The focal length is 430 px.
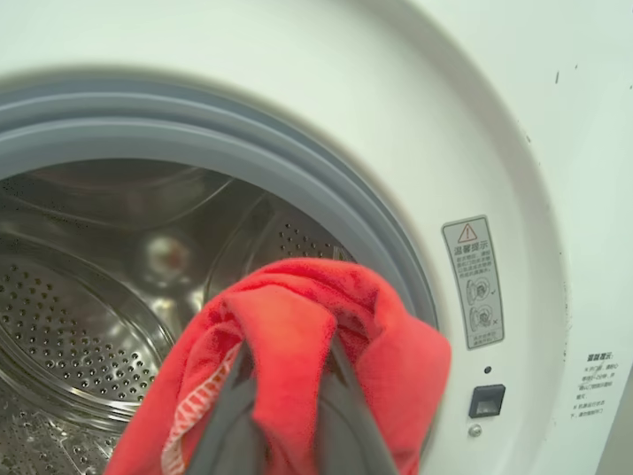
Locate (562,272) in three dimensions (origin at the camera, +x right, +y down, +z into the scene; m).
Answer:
(0.121, 0.018, 0.219)

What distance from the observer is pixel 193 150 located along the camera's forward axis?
0.176 m

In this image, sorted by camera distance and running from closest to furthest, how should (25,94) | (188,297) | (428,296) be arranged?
1. (25,94)
2. (428,296)
3. (188,297)

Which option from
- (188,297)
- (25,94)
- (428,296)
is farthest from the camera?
(188,297)

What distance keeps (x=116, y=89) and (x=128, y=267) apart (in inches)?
16.53

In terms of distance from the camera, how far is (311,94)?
0.588 ft

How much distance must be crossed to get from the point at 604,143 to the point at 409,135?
87 mm

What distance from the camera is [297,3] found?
0.168 meters

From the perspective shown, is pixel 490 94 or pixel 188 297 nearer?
pixel 490 94

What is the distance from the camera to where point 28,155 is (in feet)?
0.555

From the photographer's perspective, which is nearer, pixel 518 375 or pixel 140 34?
pixel 140 34

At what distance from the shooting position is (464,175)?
0.667ft

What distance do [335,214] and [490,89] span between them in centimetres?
8.0

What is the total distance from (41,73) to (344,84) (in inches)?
4.60

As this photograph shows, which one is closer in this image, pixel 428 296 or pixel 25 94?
pixel 25 94

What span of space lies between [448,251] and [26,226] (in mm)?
484

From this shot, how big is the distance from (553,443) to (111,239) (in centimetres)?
50.6

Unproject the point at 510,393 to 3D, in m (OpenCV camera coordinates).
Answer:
(0.115, 0.093, 0.256)

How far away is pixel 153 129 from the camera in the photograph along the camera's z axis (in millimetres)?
171

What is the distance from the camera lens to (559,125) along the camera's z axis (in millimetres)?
195

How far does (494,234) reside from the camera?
220mm

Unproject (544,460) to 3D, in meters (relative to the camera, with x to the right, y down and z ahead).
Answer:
(0.139, 0.135, 0.256)

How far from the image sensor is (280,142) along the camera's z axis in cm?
18.1
